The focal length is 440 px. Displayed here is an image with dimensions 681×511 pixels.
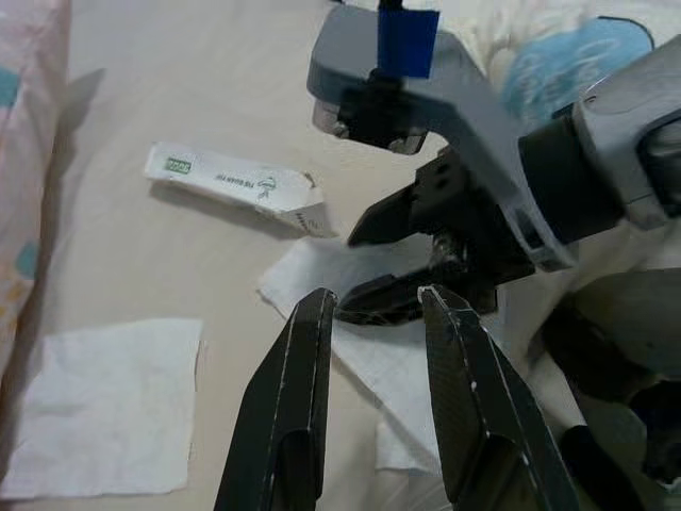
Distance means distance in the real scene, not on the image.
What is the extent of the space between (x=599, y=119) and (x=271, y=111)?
0.293 metres

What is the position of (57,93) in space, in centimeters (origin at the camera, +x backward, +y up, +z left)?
(-38.7, 14.4, 25.3)

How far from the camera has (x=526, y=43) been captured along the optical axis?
10.95 inches

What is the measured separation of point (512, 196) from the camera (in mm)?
168

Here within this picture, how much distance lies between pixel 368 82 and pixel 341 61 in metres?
0.012

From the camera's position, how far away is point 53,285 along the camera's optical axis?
31.1 cm

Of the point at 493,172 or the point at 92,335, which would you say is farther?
the point at 92,335

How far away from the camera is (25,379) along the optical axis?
268mm

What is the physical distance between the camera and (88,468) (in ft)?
0.764

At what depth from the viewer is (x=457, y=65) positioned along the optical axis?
157mm

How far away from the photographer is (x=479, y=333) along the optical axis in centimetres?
8.3

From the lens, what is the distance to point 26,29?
36.4 cm

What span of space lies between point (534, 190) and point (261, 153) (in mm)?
239

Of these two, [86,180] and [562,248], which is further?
[86,180]

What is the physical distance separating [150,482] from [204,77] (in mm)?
382

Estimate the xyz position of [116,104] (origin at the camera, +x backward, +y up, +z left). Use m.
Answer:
(-0.452, 0.156, 0.236)

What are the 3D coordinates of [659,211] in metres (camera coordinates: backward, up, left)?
(-0.159, 0.016, -0.113)

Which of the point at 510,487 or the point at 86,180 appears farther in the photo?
the point at 86,180

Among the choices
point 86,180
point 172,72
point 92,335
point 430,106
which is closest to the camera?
point 430,106

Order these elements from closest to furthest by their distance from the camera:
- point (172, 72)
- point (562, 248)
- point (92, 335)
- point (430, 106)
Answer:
point (430, 106), point (562, 248), point (92, 335), point (172, 72)

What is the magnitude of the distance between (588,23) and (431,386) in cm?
24.7

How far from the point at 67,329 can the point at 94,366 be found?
40mm

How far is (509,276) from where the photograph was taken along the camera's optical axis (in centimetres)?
20.5
